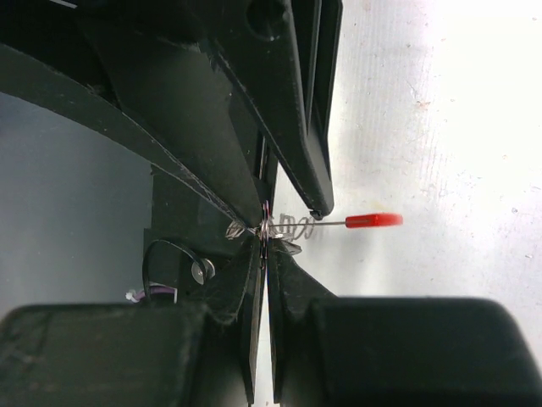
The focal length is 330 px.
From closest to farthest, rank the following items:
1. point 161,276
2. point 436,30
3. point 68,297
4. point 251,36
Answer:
1. point 251,36
2. point 436,30
3. point 161,276
4. point 68,297

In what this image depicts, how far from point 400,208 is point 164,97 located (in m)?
0.25

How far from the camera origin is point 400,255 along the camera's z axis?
0.30m

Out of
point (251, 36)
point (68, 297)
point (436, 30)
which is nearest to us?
point (251, 36)

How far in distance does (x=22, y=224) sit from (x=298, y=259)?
42.8 centimetres

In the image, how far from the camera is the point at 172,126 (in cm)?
10.3

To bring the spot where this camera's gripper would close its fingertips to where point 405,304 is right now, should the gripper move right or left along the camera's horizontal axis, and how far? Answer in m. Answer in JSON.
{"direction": "right", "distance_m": 0.017}

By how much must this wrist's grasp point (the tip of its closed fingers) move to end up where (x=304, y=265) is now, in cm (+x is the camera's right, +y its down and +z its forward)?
(3.8, 4.5, 18.5)

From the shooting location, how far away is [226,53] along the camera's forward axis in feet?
0.24

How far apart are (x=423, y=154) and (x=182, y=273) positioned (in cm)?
27.7

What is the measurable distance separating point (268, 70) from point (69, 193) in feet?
1.52

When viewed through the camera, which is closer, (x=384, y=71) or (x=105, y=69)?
(x=105, y=69)

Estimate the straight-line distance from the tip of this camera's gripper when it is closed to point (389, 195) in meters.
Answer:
0.19

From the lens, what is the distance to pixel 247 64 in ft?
0.25

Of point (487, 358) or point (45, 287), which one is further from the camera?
point (45, 287)

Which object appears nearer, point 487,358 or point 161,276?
point 487,358

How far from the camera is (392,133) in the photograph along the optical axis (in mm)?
294

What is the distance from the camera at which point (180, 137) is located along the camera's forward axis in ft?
0.35

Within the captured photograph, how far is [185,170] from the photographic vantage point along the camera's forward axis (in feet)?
0.35

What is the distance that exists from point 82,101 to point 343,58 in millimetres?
271

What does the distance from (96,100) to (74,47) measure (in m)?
0.01

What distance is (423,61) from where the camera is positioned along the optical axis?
0.28m

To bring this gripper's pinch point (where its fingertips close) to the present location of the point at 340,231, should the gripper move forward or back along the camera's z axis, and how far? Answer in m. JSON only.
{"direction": "forward", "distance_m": 0.168}

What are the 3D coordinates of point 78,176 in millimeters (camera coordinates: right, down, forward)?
(-254, -34, 441)

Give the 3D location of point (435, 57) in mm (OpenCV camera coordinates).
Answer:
(140, -122, 277)

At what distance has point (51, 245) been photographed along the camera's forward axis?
0.47 metres

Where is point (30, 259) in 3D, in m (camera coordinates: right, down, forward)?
(-0.357, 0.084, 0.492)
